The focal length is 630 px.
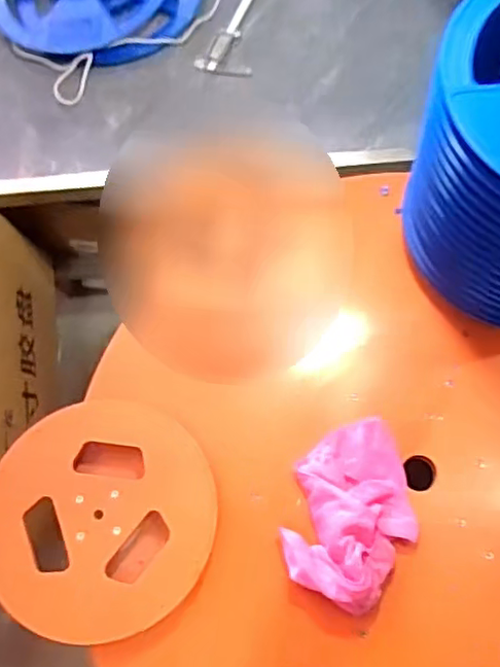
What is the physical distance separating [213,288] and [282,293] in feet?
0.303

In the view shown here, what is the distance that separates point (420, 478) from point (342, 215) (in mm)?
372

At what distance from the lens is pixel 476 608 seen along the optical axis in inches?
27.74

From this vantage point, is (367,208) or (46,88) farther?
(46,88)

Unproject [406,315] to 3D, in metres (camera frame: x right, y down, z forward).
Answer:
(0.209, -0.024, 0.831)

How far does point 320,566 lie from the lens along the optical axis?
69.5 cm

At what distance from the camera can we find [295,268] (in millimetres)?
858

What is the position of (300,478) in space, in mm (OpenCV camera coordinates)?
(62, 174, 751)

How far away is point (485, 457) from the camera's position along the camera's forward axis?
762 mm

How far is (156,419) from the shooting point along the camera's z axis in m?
0.789

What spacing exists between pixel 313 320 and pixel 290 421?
0.140 metres

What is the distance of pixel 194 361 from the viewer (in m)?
0.828

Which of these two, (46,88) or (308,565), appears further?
(46,88)

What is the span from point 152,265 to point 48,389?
1.527 feet

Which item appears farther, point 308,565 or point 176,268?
point 176,268

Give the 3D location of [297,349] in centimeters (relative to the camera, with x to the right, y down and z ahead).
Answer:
(6.4, 2.2, 83.2)

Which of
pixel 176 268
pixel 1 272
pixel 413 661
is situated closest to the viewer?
pixel 413 661

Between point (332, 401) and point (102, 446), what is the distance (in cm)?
29.2

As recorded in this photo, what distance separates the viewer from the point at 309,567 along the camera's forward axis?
0.694 meters

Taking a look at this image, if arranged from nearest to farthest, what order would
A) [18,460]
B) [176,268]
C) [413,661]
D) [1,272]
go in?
1. [413,661]
2. [18,460]
3. [176,268]
4. [1,272]

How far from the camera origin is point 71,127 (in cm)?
103.7

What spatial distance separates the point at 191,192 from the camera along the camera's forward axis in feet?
2.959

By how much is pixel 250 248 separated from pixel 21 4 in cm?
61.0
